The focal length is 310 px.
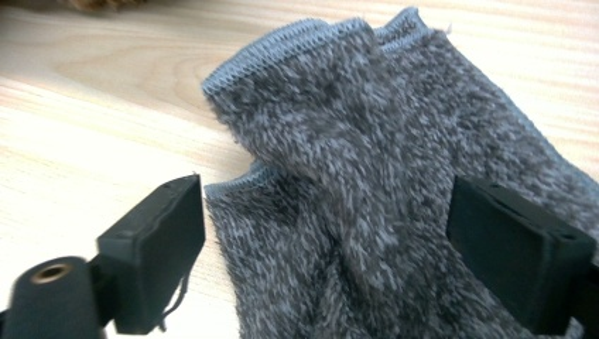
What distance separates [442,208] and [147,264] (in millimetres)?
104

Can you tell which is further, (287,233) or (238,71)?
(287,233)

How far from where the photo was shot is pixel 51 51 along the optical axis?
0.187 meters

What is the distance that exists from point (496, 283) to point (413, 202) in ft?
0.159

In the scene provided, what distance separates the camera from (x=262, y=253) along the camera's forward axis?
12.9 cm

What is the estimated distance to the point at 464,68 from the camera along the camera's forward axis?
0.134 meters

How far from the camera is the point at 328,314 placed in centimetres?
11.3

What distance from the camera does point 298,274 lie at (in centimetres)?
12.1

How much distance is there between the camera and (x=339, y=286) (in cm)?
11.4

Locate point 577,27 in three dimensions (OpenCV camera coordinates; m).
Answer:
(0.142, -0.072, 0.156)

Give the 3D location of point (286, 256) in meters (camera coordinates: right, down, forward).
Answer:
(-0.005, 0.035, 0.125)

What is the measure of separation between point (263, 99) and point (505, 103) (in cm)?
9.5

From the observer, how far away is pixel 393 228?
95mm

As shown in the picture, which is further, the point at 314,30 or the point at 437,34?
the point at 437,34

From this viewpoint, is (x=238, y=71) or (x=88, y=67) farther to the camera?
(x=88, y=67)

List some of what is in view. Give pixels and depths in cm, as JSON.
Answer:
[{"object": "grey fuzzy cloth", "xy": [366, 163], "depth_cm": 9.9}]

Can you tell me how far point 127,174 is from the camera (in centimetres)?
15.5

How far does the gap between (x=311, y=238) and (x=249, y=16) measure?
135 millimetres
